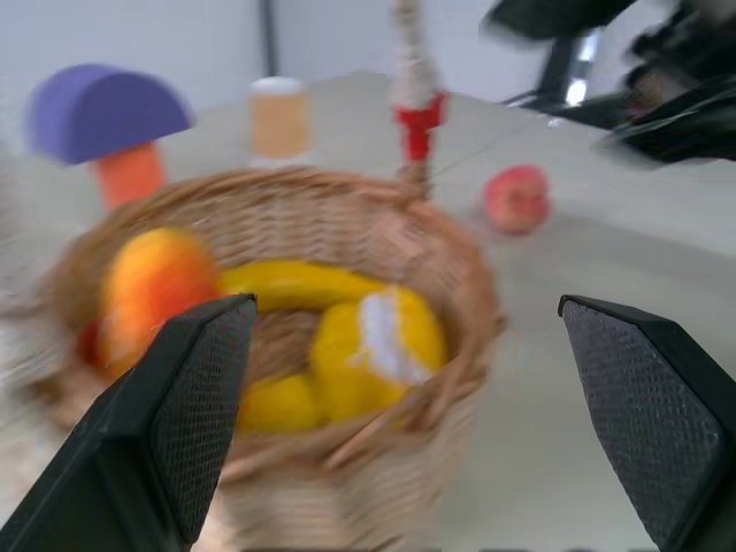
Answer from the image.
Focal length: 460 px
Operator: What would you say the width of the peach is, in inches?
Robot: 2.3in
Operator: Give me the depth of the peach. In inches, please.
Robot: 15.5in
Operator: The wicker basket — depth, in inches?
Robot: 10.0in
